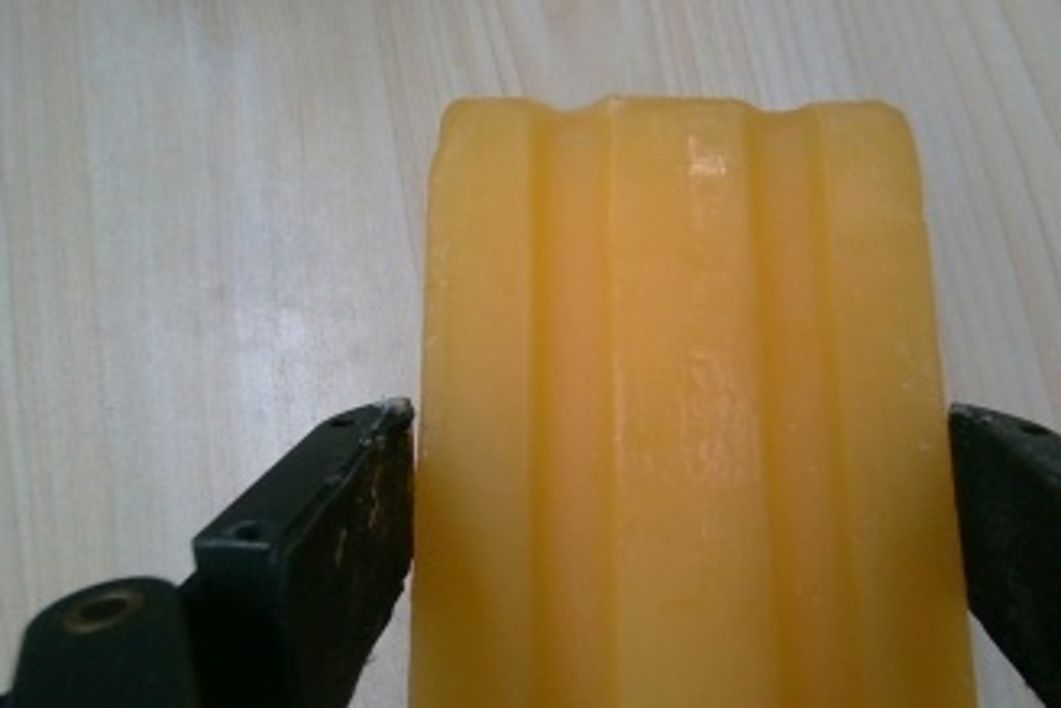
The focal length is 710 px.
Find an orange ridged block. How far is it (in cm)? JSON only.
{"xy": [693, 599], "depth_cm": 7.7}
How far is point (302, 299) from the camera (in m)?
0.183
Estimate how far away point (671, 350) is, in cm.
8.2
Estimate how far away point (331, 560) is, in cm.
7.1
